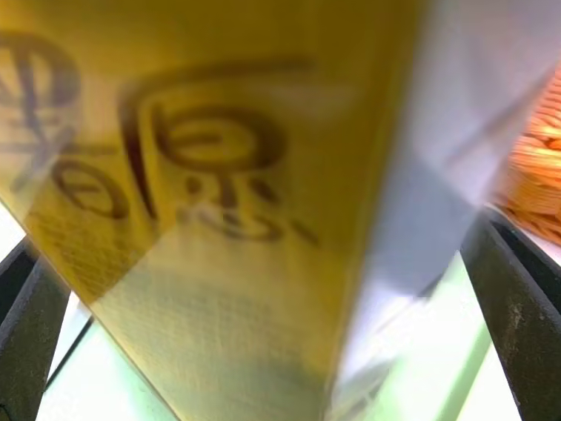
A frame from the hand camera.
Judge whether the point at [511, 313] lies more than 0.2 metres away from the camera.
no
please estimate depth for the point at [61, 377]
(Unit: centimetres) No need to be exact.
~20 centimetres
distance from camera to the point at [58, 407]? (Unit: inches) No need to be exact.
~8 inches
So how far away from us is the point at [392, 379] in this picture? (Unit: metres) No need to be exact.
~0.20 metres
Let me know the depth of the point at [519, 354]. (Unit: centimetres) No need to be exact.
~9 centimetres
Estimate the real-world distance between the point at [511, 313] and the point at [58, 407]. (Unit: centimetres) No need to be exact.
~18 centimetres
